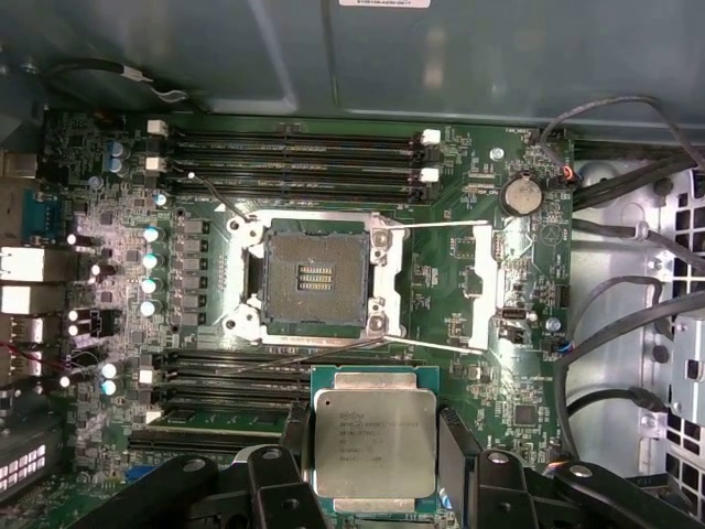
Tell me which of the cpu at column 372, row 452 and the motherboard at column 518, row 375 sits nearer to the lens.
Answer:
the cpu
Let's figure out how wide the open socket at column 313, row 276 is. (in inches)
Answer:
3.7 in
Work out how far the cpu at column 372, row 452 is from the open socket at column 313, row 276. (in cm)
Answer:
11.4 cm
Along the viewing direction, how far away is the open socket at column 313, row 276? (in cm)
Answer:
24.5 cm
